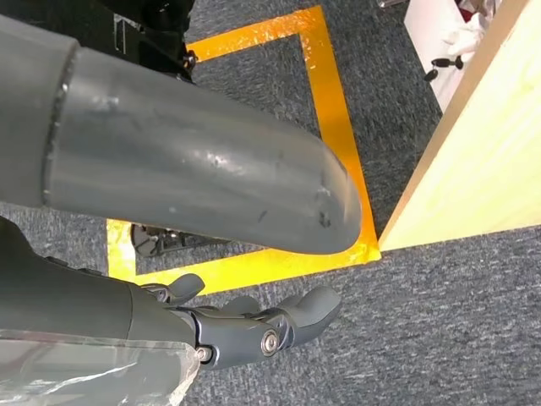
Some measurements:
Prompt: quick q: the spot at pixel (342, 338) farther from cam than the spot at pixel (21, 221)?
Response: No

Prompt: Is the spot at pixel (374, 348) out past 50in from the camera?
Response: No

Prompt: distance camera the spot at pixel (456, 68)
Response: 27.1in

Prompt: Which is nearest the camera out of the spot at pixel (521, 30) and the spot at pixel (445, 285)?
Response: The spot at pixel (521, 30)

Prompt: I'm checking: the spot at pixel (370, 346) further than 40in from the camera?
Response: No

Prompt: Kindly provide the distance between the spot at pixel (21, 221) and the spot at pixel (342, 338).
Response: 31.9in

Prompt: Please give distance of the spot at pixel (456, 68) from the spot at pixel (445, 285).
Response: 15.6in

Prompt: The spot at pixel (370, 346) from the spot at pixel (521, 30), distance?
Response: 23.7in

